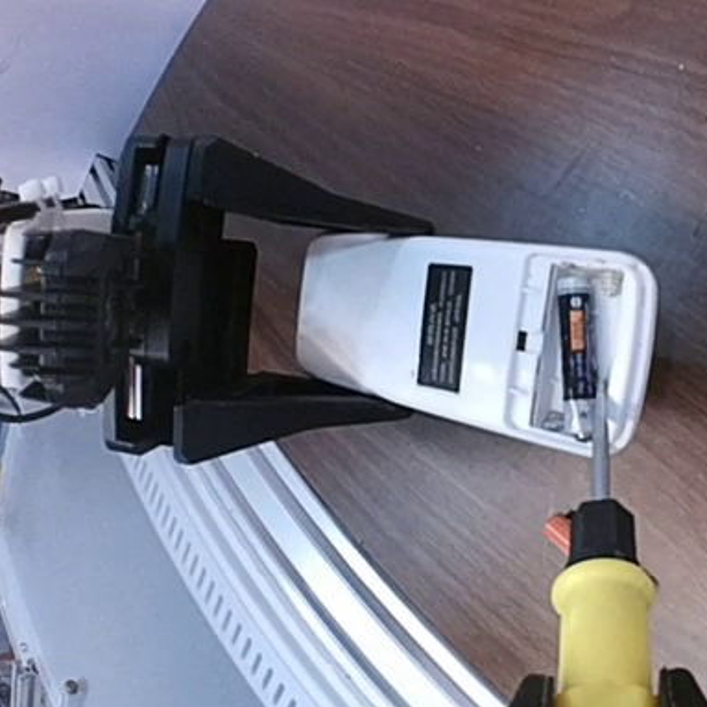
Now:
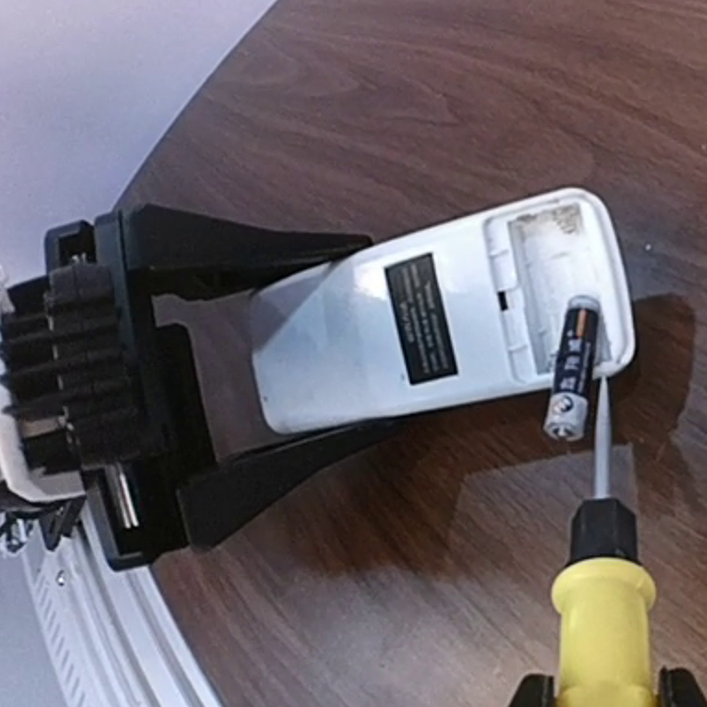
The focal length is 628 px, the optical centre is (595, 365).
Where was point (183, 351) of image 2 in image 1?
moved
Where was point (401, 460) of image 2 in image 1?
hidden
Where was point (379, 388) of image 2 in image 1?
moved
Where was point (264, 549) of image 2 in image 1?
hidden
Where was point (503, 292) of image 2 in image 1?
moved
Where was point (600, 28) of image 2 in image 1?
out of view
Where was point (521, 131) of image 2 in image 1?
out of view
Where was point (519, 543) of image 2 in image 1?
hidden
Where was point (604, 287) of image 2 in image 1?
moved
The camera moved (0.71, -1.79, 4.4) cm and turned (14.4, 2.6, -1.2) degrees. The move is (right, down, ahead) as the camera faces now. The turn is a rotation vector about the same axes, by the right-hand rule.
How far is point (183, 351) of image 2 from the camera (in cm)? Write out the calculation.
In image 1: it moved, so can't triangulate
Depth ~ 18.4 cm
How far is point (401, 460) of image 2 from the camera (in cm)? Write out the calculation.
In image 1: hidden, so can't triangulate
Depth ~ 21.6 cm
